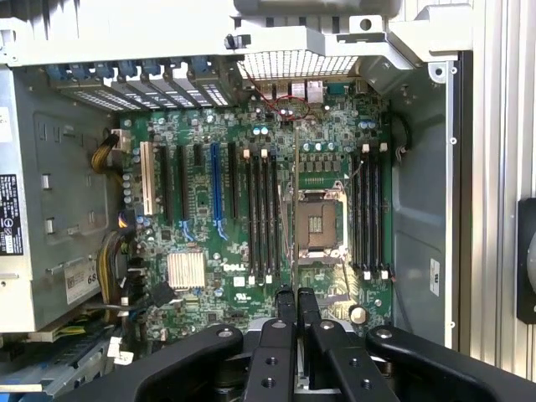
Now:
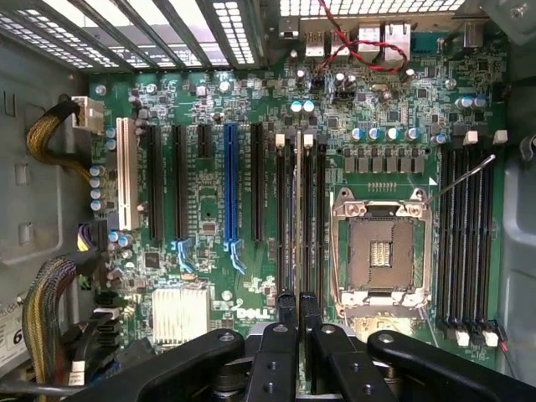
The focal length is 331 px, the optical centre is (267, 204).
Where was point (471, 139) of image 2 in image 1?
[365, 149]
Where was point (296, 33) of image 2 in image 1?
[253, 87]
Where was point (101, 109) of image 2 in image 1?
[128, 135]
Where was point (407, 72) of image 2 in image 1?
[325, 108]
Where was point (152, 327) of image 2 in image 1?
[167, 279]
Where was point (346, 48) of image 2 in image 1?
[286, 94]
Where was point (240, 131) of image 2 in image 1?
[221, 147]
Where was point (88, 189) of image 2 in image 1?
[121, 189]
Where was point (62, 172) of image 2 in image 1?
[106, 179]
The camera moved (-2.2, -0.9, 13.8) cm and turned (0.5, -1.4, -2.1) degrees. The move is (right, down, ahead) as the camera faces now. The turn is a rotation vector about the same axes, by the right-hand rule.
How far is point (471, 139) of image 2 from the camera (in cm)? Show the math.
Match in image 1: (365, 149)
Lens distortion: small
Corrected for the turn = (365, 149) rotated by (-0.5, 1.4, 2.1) degrees = (376, 155)
Shift in x = 376 - 471 = -95 px
Pixels from centre = 376 - 267 = 109 px
Depth = (focal length * move right - pixels from centre * move ahead) / shift = (331 * (-2.2) - 109 * 13.8) / (-95) = (-728.2 - 1504.2) / (-95) = -2232.4 / (-95) = 23.5 cm
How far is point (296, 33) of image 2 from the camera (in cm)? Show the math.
Match in image 1: (253, 87)
Lens distortion: small
Corrected for the turn = (253, 87) rotated by (-0.5, 1.4, 2.1) degrees = (265, 90)
Shift in y = 90 - 33 = 57 px
Pixels from centre = 90 - 204 = -114 px
Depth = (focal length * move down - pixels from centre * move ahead) / shift = (331 * (-0.9) - (-114) * 13.8) / 57 = (-297.9 - (-1573.2)) / 57 = 1275.3 / 57 = 22.4 cm
